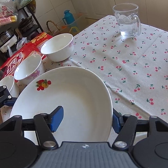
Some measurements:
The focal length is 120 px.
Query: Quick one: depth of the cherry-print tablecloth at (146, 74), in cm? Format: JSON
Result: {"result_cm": 25.3}
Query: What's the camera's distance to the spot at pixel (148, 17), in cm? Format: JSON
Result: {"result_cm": 88.9}
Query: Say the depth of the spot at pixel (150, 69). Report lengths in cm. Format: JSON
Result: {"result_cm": 25.5}
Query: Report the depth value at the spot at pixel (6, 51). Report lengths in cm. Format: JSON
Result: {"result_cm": 112.2}
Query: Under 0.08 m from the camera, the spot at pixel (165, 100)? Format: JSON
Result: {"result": false}
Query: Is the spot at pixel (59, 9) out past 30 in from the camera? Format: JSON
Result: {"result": true}
